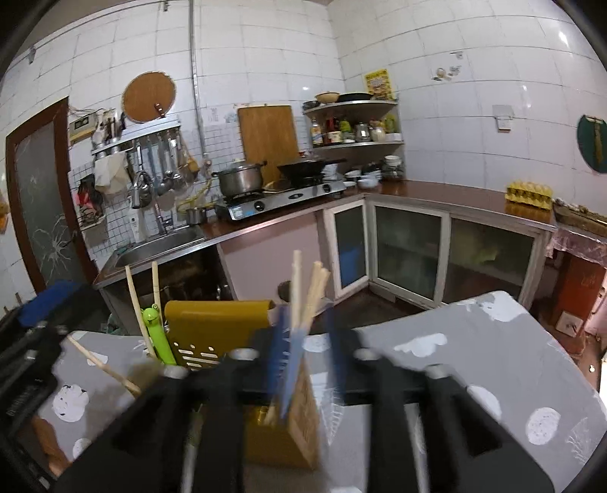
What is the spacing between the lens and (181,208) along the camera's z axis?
1.27m

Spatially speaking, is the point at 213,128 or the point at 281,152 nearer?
the point at 213,128

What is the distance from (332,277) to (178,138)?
4.211 feet

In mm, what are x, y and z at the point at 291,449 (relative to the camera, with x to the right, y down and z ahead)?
(-9, 143, 120)

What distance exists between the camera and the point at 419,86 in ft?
4.05

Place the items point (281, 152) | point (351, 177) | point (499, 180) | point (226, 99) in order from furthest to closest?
point (351, 177)
point (281, 152)
point (226, 99)
point (499, 180)

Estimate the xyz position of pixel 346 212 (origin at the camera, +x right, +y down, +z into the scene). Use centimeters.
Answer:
(24.5, -21.3, 133.8)

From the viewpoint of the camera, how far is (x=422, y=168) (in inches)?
60.12

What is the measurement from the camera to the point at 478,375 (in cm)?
20.6

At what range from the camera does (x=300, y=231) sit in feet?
4.08

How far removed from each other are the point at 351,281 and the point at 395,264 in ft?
1.02

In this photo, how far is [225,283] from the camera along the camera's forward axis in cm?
106.2

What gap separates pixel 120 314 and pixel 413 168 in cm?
207.4

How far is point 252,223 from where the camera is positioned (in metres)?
1.05

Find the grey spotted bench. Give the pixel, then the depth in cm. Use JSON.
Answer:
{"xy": [474, 341], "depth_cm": 25.6}

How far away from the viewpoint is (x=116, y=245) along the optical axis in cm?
112.7

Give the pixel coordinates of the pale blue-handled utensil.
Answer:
(294, 364)

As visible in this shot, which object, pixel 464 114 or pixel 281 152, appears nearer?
pixel 464 114

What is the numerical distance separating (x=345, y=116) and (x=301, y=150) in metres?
0.47
